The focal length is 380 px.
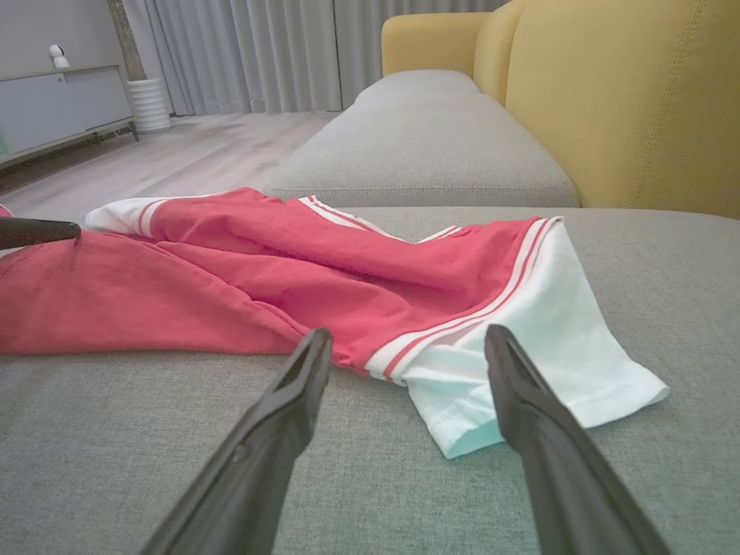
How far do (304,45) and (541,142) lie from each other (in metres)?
3.16

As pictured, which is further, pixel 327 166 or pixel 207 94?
pixel 207 94

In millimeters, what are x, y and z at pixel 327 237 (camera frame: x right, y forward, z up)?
(-28, 264, 26)

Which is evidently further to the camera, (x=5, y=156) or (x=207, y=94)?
(x=207, y=94)

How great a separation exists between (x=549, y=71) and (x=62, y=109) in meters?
2.65

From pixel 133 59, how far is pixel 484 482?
393.7cm

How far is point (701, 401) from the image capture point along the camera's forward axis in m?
0.17

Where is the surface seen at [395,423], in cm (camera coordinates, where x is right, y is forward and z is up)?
(1.2, 17.9, -7.1)

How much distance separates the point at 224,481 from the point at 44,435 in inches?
7.66

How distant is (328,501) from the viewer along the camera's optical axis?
153 millimetres

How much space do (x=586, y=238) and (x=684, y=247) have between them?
85 mm

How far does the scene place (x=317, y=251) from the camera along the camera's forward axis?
10.14 inches

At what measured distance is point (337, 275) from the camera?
0.781 ft

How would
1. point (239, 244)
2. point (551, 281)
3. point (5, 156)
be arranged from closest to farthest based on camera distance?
point (551, 281) < point (239, 244) < point (5, 156)

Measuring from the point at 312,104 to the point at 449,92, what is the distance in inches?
99.90

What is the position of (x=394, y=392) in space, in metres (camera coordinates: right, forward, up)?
(0.012, 0.193, -0.060)

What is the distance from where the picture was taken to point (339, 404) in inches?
7.50

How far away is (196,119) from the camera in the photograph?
3.67m

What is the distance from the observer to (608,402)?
0.17 metres

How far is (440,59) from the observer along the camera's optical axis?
8.292ft

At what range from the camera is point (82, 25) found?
2.82m

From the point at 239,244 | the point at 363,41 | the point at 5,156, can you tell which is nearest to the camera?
the point at 239,244

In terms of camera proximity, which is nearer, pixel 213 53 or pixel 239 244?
pixel 239 244
